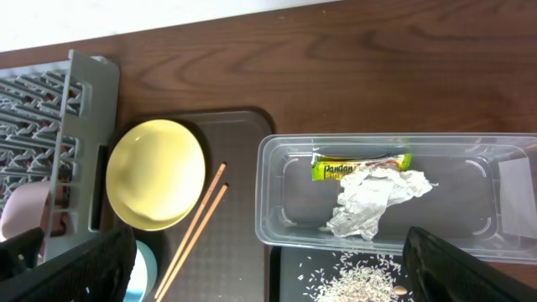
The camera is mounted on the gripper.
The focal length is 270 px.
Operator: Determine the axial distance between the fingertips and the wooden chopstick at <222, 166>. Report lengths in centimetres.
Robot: around 32.8 centimetres
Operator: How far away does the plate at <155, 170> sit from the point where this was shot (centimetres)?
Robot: around 47.8 centimetres
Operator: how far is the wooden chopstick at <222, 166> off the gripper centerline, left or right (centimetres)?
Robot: left by 7.4 centimetres
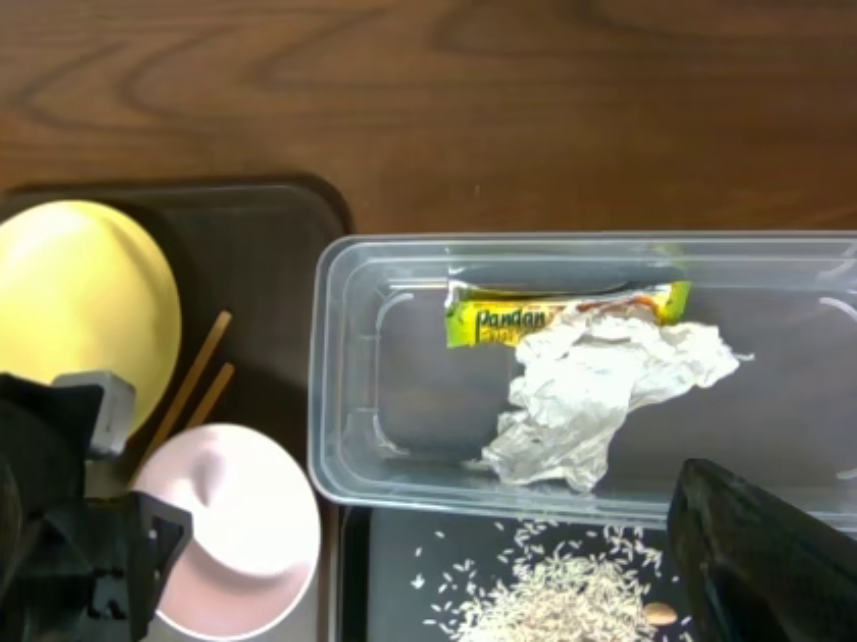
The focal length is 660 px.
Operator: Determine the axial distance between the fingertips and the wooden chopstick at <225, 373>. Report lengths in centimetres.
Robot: around 30.3 centimetres
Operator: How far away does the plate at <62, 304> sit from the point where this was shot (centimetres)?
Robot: around 48.1 centimetres
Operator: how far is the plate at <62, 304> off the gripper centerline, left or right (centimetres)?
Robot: left by 20.1 centimetres
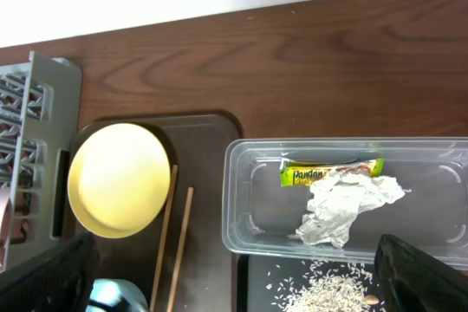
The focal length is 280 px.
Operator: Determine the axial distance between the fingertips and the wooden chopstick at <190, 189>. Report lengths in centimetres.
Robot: around 31.2 centimetres
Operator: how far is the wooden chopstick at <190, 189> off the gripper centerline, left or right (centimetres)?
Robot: left by 7.1 centimetres
